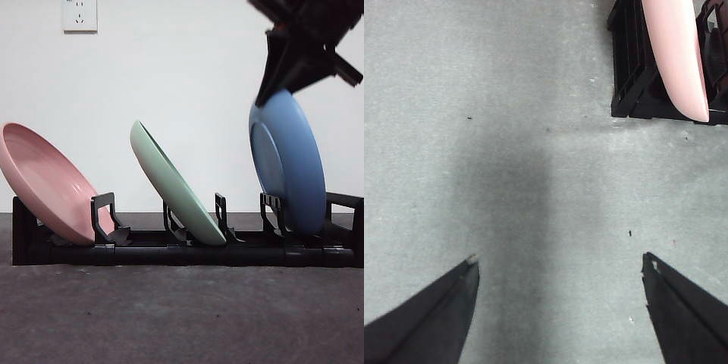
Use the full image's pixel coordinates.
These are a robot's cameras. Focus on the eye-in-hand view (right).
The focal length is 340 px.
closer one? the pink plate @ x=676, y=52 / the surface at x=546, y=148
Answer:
The pink plate @ x=676, y=52
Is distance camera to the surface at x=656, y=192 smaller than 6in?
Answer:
No
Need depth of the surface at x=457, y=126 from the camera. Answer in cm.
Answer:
About 32cm
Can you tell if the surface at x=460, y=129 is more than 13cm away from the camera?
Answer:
Yes
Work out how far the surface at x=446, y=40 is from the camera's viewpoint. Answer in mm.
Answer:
About 340mm
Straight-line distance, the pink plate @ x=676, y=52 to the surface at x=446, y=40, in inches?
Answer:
About 9in
